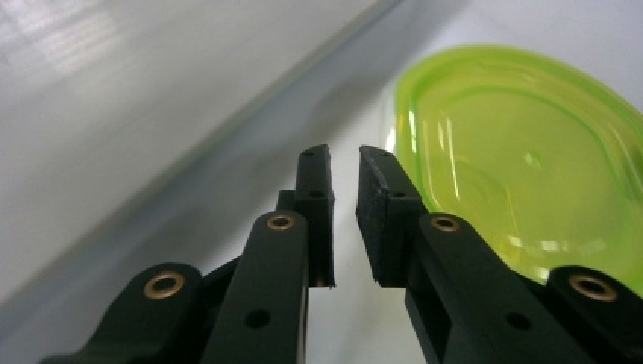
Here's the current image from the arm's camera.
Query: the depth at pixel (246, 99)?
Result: About 164 mm.
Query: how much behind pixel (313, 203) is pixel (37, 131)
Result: About 59 mm.
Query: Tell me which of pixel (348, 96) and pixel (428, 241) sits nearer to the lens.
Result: Pixel (428, 241).
